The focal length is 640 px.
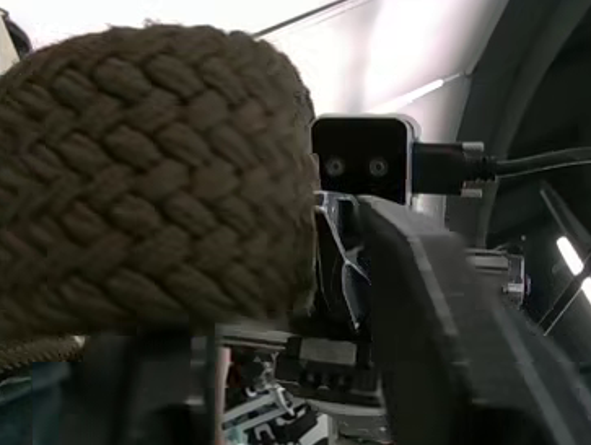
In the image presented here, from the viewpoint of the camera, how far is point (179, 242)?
0.071m

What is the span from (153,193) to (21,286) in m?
0.019

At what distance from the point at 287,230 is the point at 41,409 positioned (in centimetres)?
24.9

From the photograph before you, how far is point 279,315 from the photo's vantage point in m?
0.076

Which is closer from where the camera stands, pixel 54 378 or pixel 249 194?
pixel 249 194

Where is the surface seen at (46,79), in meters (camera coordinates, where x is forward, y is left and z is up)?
(0.076, 0.031, 0.018)

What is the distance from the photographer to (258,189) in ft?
0.249

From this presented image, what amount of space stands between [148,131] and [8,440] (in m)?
0.226

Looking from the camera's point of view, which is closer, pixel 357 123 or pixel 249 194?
pixel 249 194

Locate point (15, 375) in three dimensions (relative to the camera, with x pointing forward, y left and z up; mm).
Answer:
(261, 116, -64)

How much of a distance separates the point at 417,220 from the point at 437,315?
21mm

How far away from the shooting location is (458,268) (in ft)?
0.260

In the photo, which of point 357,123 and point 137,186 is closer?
point 137,186

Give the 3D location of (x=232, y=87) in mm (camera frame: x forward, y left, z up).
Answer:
(79, 8, 17)

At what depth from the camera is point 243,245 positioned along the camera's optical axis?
0.241 feet

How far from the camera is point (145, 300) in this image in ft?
0.228

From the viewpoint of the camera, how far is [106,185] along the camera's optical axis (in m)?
0.071

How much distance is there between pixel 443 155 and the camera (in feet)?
0.827

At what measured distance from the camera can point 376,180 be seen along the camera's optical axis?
0.252 metres

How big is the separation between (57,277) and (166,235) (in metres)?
0.013
